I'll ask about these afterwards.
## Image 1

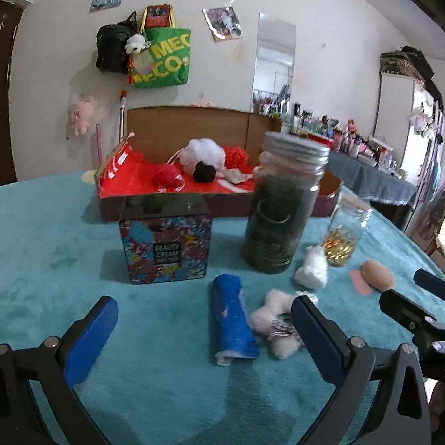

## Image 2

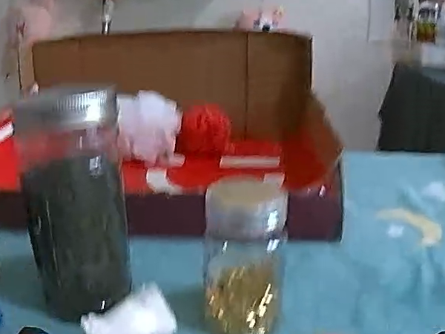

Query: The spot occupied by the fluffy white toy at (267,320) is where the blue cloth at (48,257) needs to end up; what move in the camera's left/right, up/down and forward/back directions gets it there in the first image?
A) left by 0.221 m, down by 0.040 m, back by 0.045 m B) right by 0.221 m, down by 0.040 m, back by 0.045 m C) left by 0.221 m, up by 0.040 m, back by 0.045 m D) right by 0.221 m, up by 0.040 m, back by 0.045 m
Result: B) right by 0.221 m, down by 0.040 m, back by 0.045 m
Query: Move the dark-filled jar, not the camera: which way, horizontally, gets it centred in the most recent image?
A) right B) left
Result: A) right
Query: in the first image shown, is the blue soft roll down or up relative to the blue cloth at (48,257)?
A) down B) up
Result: A) down
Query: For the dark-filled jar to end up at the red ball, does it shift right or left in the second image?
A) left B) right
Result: B) right
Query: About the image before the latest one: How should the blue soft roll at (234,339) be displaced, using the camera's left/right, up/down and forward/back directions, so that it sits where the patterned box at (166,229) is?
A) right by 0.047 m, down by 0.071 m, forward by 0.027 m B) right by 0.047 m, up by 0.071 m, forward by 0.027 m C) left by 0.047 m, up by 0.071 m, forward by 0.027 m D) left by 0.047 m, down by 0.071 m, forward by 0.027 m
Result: C) left by 0.047 m, up by 0.071 m, forward by 0.027 m
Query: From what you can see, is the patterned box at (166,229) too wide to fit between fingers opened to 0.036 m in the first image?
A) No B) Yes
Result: B) Yes
